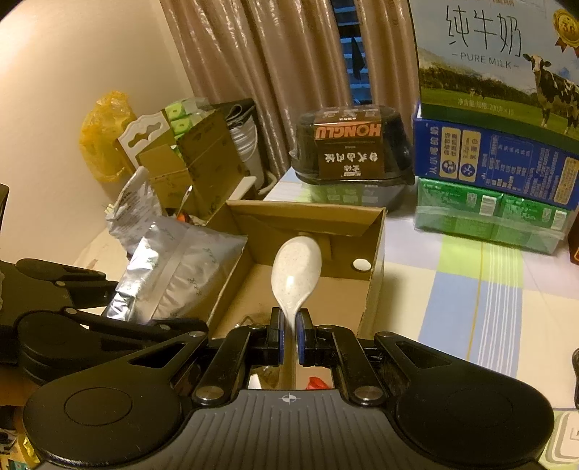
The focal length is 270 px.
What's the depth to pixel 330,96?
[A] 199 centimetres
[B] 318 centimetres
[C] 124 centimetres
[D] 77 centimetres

C

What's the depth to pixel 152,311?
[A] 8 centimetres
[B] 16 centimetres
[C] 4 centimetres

B

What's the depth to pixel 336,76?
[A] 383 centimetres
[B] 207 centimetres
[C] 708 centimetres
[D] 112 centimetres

D

